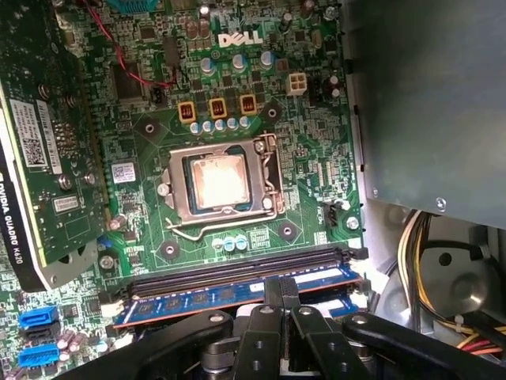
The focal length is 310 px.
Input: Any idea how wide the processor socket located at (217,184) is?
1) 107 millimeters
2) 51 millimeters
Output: 2
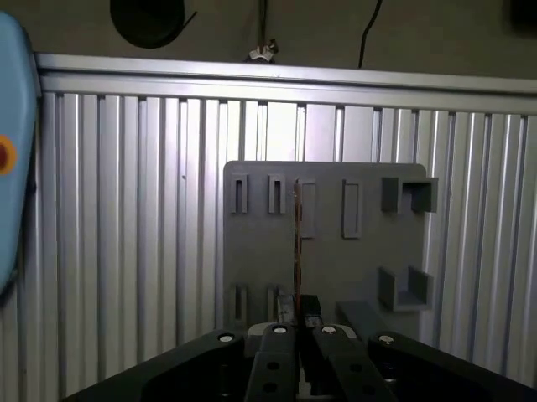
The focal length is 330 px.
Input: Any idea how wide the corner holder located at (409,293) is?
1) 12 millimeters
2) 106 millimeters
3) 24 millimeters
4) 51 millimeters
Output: 4
